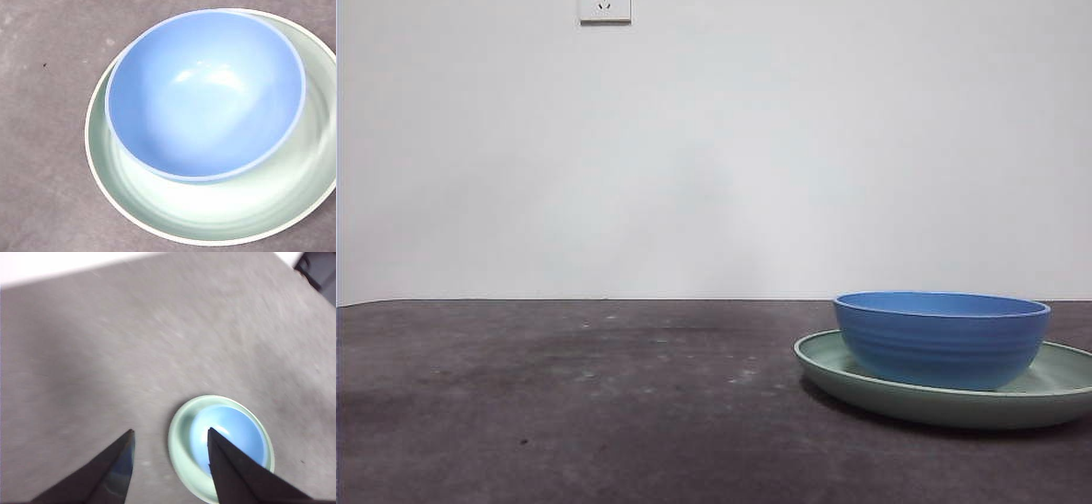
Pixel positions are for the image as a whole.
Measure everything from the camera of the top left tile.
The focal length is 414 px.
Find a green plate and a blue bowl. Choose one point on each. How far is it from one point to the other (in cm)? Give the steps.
Green plate: at (292, 191), depth ≈ 30.1 cm
Blue bowl: at (205, 90), depth ≈ 36.1 cm
Difference in the image plane ≈ 9.9 cm
Depth difference = 36.1 - 30.1 = 6.0 cm
Total distance = √(difference in the image plane² + depth difference²) = √(9.9² + 6.0²) = 11.6 cm
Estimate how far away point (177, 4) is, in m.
0.402
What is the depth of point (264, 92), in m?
0.326
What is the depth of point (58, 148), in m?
0.375
